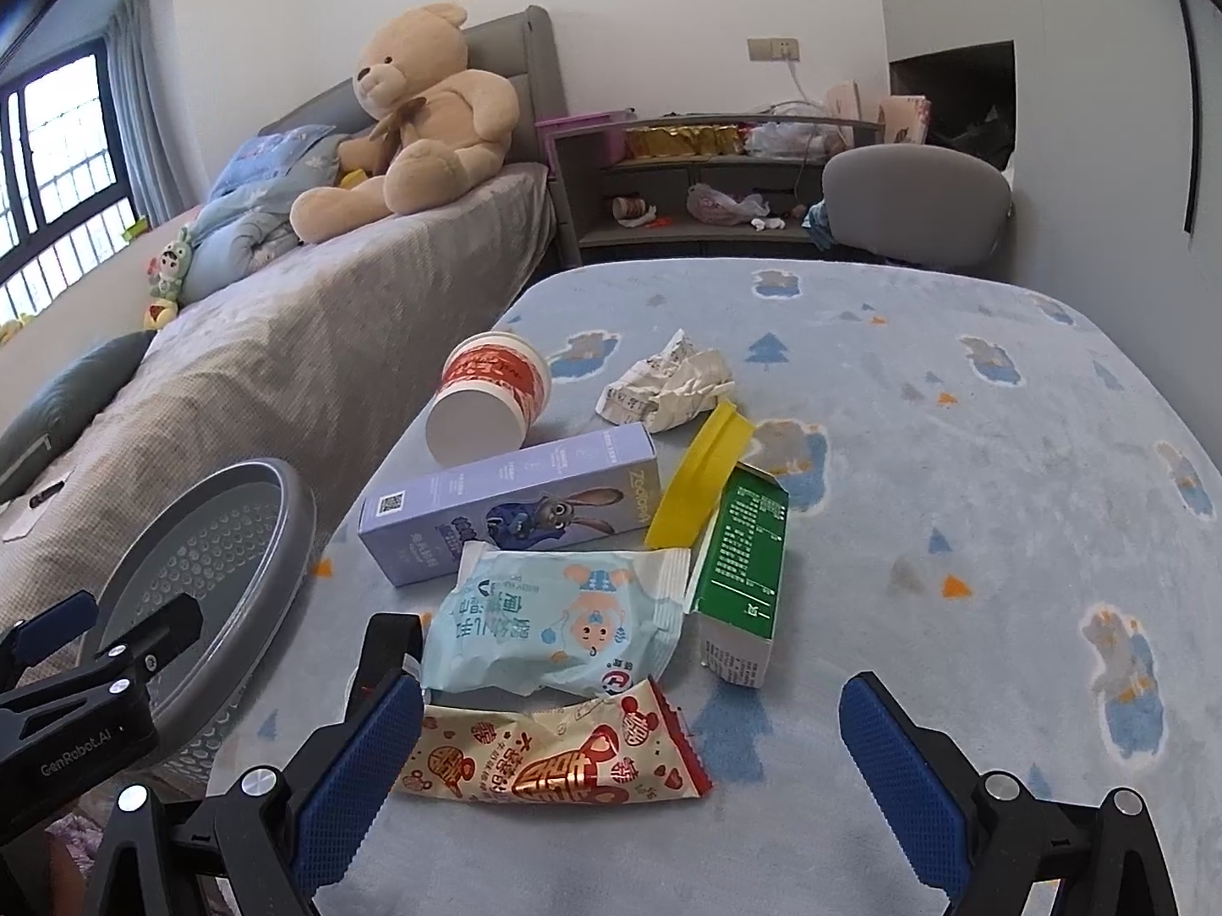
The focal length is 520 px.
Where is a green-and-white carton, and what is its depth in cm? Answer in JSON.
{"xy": [742, 577], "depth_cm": 18.2}
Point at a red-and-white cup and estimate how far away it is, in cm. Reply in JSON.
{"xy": [484, 395], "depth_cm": 24.7}
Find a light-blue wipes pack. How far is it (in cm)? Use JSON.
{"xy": [561, 623], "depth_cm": 19.9}
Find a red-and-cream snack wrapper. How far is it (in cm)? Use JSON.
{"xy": [556, 759], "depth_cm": 17.0}
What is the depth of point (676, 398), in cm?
29.0
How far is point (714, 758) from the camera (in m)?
0.178
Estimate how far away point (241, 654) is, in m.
0.207
